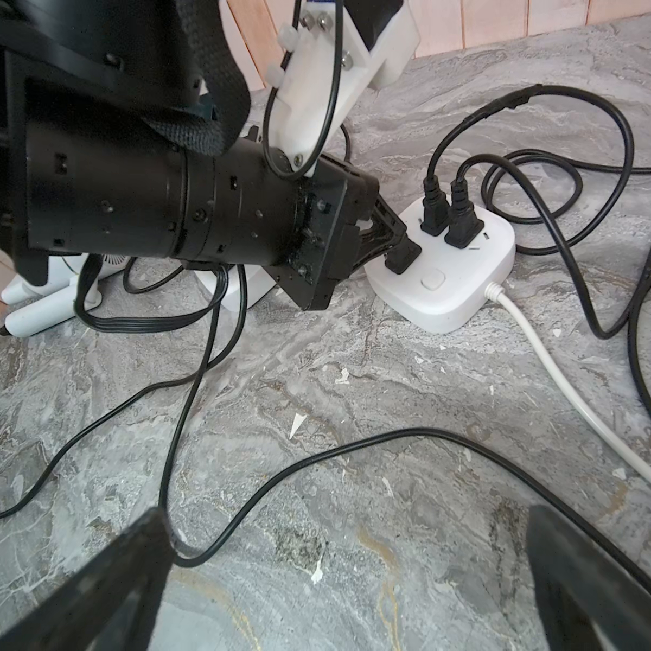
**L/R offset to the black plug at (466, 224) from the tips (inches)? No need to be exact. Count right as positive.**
+3

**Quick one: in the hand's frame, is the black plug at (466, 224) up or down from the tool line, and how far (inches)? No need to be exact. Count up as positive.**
+1

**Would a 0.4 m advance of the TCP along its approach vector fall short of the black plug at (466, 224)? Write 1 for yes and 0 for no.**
0

